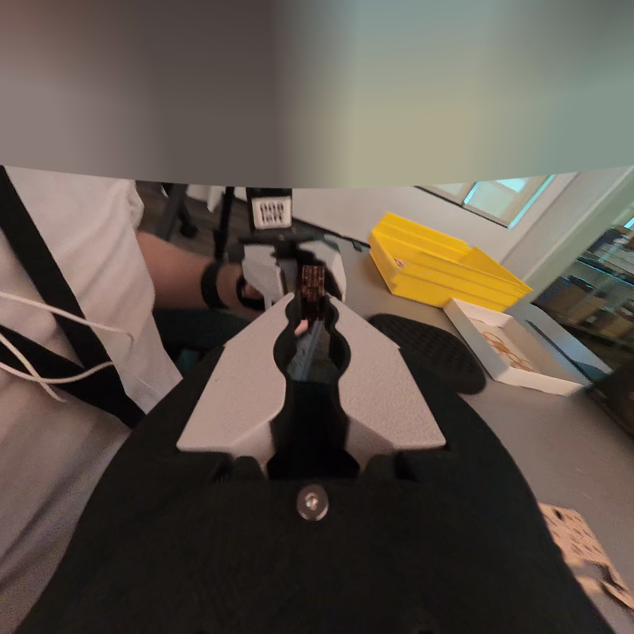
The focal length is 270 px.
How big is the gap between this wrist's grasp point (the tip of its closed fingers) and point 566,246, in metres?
4.007

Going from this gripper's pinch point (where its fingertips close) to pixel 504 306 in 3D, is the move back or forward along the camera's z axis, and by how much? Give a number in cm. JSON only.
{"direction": "forward", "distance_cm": 42.4}

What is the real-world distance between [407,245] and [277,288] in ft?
1.937

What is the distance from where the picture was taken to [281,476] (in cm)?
20.6

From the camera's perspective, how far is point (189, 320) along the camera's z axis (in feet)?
1.358

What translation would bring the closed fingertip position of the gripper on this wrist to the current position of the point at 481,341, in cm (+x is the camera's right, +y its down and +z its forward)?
(28.4, 5.6, 30.5)

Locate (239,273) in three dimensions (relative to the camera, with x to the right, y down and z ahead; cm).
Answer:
(-8.2, -4.5, 28.0)

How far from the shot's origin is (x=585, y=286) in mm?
2978

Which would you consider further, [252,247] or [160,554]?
[252,247]

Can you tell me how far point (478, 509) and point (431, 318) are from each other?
498 mm

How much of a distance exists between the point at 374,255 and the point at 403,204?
8.340ft

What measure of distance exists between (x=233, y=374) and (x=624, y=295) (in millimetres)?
4902

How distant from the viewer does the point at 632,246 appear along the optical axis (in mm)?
2914

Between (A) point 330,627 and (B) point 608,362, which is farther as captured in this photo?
(B) point 608,362

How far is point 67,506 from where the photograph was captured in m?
0.138

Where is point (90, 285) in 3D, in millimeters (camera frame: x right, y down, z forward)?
(-142, -20, 167)

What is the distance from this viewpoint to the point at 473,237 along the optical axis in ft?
10.205

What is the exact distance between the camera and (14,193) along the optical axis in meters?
0.121

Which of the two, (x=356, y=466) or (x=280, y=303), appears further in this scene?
(x=356, y=466)

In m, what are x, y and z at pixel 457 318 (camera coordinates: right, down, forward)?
(0.274, 0.002, 0.519)

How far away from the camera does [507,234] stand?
312.9 cm

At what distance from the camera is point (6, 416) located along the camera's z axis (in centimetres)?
10.9

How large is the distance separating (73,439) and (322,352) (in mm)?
252

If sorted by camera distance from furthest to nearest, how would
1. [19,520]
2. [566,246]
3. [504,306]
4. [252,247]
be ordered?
[566,246]
[504,306]
[252,247]
[19,520]

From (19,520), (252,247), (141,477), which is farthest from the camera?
(252,247)

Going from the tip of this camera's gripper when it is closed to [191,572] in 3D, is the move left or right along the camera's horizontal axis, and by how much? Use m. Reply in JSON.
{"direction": "left", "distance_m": 0.018}

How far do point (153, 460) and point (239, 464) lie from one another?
0.020 m
